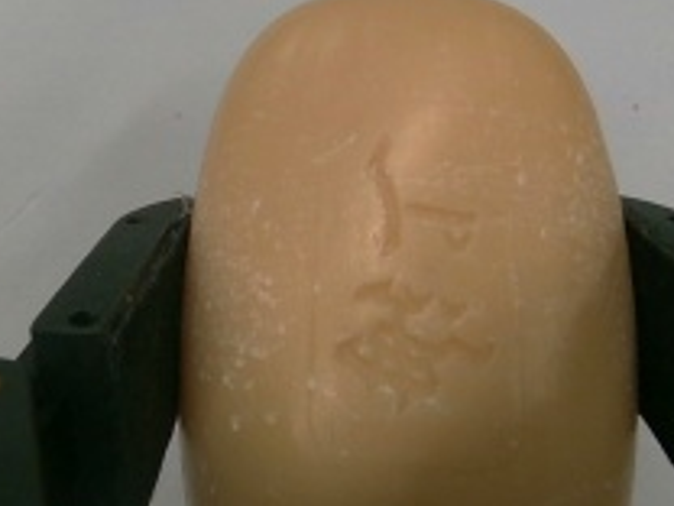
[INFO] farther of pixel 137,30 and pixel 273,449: Pixel 137,30
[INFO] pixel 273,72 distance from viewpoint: 87mm
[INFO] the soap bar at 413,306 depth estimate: 73mm
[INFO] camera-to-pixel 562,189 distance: 81mm
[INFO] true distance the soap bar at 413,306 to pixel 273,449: 20mm
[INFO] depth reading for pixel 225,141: 87mm
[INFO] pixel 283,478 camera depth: 73mm
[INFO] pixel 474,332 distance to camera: 73mm
